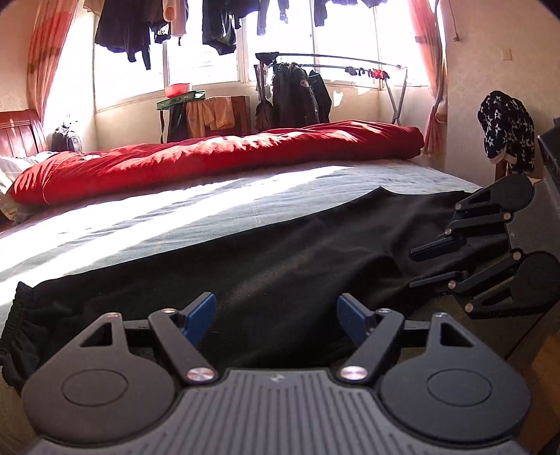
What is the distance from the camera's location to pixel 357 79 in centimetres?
241.3

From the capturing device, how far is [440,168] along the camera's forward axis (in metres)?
1.90

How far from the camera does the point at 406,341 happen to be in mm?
84

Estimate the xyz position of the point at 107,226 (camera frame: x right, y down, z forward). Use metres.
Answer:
(-0.360, -0.020, 0.473)

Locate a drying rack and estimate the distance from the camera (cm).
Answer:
[398, 101], 221.7 cm

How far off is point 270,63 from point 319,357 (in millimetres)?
2085

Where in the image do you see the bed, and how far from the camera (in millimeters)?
[209,217], 472 millimeters

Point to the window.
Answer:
(315,42)

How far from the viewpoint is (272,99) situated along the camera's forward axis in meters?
2.03

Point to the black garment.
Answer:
[273, 252]

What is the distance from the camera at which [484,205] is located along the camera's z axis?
181mm

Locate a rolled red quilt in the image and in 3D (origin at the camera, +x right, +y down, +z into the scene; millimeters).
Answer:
[217, 157], at (-193, -256, 810)

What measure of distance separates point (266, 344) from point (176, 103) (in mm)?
2010

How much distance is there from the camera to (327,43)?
2.21m

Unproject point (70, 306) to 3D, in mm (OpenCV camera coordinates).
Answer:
(-233, 79, 218)

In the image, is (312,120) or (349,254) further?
(312,120)

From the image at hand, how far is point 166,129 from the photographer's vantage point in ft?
6.08

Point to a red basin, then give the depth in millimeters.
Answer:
[177,90], 1660 millimeters

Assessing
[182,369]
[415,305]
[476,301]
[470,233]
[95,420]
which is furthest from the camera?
[415,305]

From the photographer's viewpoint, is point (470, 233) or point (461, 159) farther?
point (461, 159)

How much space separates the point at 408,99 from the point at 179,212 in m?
2.54

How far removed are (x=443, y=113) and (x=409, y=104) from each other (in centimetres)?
54.2

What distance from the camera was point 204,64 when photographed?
6.826 ft
